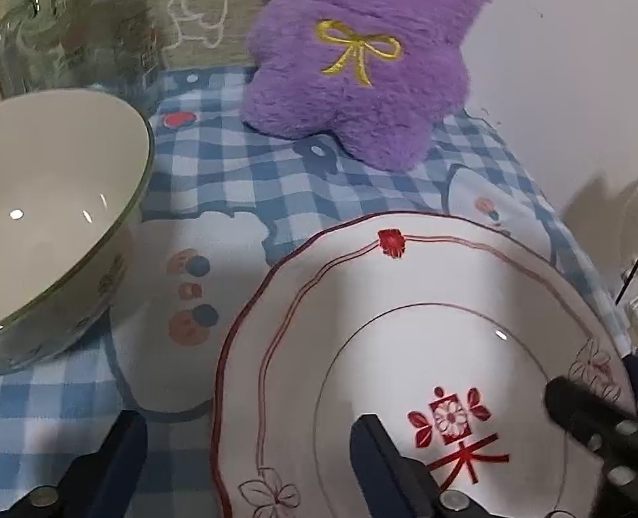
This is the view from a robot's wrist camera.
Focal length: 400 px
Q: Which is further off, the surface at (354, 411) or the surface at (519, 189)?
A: the surface at (519, 189)
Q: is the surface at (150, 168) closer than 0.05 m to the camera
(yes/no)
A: no
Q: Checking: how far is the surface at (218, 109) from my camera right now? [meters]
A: around 0.258 m
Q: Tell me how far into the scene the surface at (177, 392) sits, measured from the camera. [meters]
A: around 0.132 m
